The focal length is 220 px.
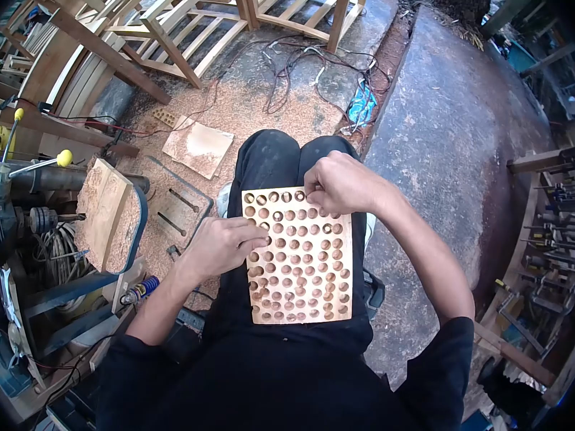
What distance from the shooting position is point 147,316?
0.895ft

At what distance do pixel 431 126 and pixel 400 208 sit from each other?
0.847 meters

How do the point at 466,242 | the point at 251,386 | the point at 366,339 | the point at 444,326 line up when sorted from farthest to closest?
1. the point at 466,242
2. the point at 366,339
3. the point at 251,386
4. the point at 444,326

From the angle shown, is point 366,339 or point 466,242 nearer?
point 366,339

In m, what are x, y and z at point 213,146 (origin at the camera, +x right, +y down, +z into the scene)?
(-0.285, -0.265, 0.792)

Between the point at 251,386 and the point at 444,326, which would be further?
the point at 251,386

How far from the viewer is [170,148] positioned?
795 millimetres

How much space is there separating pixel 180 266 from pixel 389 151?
83.5 cm

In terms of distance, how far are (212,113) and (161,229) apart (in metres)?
0.529

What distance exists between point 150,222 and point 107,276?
305mm

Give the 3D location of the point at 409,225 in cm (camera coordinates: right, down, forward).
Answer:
(14.6, 1.3, 23.5)

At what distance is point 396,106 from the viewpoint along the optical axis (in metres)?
0.794

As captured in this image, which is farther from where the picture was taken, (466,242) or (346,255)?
(466,242)

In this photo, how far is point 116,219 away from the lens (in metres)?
0.397

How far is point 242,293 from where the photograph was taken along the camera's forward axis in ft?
1.201

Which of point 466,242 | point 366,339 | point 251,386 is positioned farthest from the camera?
point 466,242

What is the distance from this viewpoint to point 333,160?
266mm

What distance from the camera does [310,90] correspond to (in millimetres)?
815

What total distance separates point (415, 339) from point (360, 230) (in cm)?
85.8

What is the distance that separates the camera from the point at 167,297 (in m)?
0.278

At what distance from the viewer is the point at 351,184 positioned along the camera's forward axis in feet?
0.835

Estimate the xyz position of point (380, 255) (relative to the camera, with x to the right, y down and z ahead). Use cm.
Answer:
(37.0, 15.9, 81.4)

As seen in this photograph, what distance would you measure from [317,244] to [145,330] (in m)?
0.321
